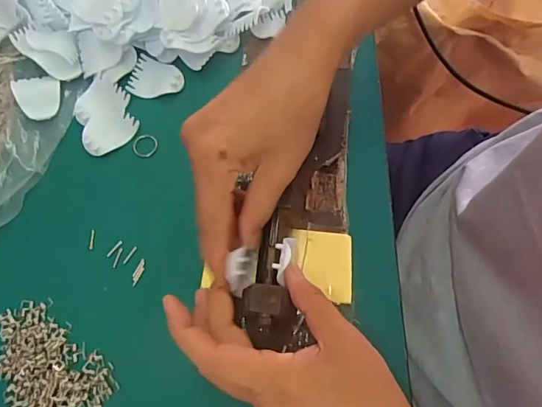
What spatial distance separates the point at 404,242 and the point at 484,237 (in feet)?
0.495

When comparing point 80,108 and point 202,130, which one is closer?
point 202,130

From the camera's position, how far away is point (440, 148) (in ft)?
1.718

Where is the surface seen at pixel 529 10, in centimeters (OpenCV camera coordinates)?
(44.4, -33.1, 77.9)

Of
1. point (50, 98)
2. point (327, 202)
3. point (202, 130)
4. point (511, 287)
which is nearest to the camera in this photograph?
point (202, 130)

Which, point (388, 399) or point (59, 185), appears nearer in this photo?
point (388, 399)

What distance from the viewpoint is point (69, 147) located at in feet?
1.232

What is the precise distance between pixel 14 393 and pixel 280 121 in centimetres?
26.5

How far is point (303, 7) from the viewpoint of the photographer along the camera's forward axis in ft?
0.880

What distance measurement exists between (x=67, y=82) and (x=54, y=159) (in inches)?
2.87

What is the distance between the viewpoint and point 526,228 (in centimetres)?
26.6

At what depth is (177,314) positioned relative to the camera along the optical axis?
0.258m

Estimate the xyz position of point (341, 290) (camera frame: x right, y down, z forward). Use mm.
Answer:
(51, 63, 323)

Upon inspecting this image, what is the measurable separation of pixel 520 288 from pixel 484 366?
9.5 cm

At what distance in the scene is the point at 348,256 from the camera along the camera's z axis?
332 millimetres

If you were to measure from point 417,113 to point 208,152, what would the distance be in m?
0.541

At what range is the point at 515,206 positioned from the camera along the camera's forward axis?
0.907 ft

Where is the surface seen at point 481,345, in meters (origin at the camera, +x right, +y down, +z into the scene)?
(0.159, 0.107, 0.341)

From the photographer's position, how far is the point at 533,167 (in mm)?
251

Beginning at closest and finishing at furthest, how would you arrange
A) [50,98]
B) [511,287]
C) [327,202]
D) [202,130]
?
[202,130], [511,287], [327,202], [50,98]

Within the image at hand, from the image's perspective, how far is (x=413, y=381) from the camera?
42.3cm

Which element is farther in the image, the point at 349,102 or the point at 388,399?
the point at 349,102

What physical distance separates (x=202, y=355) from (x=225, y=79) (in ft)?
0.820
